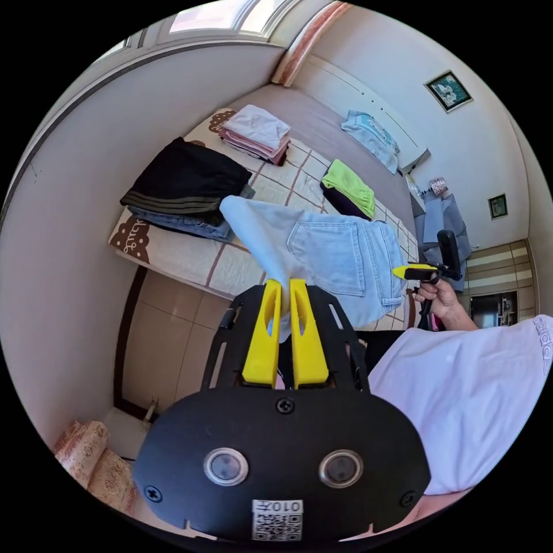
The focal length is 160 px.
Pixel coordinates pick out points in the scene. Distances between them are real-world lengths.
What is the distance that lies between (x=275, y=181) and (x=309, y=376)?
2.585ft

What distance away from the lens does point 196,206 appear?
39.7 cm

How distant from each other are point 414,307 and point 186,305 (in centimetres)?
158.8

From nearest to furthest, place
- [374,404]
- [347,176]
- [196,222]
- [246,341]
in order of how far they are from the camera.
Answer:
1. [374,404]
2. [246,341]
3. [196,222]
4. [347,176]

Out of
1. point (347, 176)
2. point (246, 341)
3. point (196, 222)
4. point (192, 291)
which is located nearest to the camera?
point (246, 341)

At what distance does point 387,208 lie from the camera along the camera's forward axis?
1.08 metres

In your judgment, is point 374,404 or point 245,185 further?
point 245,185

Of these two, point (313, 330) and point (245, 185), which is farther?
point (245, 185)

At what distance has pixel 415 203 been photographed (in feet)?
5.31

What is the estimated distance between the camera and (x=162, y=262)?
47.5cm

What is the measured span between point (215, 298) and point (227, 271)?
0.58m

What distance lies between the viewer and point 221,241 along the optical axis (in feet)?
1.79

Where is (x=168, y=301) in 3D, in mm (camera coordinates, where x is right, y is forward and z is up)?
(-750, 941, -127)

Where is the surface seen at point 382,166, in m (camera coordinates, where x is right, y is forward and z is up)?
(1.065, 1.196, 1.199)

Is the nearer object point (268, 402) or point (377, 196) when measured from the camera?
point (268, 402)

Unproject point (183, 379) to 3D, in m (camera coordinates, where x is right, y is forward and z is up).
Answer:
(-0.681, 0.908, -0.685)

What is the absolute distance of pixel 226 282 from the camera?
564mm

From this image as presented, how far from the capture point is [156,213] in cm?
37.9

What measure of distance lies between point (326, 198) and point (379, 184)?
0.81m

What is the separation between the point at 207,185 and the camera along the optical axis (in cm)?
38.3

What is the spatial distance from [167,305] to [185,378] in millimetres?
534

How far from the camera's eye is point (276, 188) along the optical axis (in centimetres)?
66.1

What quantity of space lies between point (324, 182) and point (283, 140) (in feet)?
0.96
